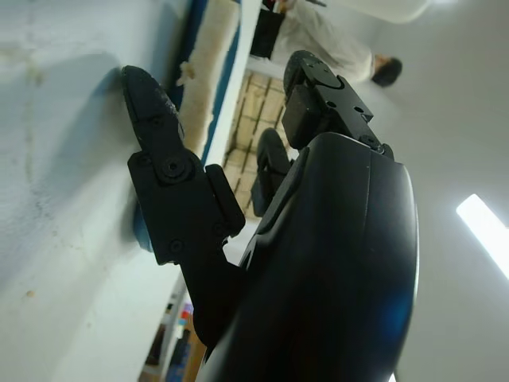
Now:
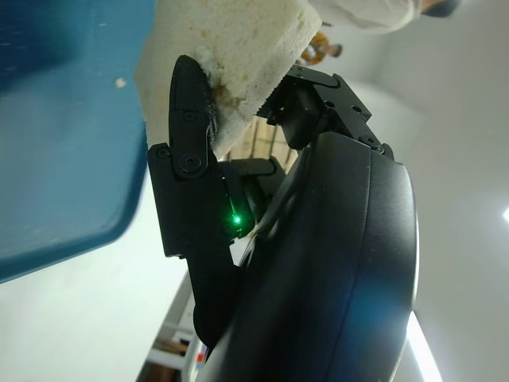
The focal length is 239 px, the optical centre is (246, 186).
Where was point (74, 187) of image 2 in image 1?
hidden
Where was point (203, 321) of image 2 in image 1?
on the gripper
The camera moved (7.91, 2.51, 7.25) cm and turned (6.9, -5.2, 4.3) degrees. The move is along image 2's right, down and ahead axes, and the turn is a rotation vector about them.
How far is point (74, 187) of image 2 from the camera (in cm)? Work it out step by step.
In image 1: hidden, so can't triangulate
Depth ≈ 18.0 cm
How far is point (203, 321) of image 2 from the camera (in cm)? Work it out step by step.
In image 1: it moves with the camera, so can't triangulate
Depth ≈ 6.5 cm
